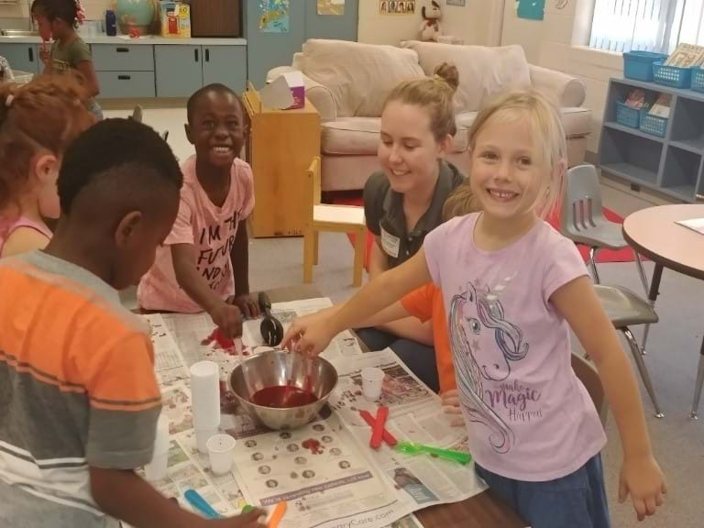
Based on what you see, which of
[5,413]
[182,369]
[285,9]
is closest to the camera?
[5,413]

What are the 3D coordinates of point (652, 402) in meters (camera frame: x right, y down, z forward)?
(1.12, 0.52, 2.69)

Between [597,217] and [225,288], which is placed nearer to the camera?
[225,288]

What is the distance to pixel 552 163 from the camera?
1.18m

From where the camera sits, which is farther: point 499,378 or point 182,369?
point 182,369

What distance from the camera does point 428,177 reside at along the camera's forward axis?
1794 millimetres

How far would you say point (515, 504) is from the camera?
47.6 inches

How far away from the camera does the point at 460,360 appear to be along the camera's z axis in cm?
127

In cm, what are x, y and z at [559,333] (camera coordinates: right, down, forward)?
(34, 11, 118)

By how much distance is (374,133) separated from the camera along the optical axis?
14.9ft

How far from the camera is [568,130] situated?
17.2 ft

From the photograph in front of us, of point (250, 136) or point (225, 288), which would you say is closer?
point (225, 288)

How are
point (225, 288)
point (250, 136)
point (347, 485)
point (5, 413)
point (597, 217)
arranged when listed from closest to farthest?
point (5, 413)
point (347, 485)
point (225, 288)
point (597, 217)
point (250, 136)

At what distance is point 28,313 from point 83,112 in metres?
0.73

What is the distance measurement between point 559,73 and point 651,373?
3227 mm

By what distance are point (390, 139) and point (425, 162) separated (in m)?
0.10

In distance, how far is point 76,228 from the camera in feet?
2.72

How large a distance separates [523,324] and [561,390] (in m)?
0.14

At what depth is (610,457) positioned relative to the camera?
2.35 meters

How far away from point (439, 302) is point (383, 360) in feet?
0.69

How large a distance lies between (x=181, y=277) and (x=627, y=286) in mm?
2715

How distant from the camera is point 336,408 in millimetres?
1366

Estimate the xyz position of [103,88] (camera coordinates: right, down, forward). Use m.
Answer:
(-2.39, -1.69, 6.90)
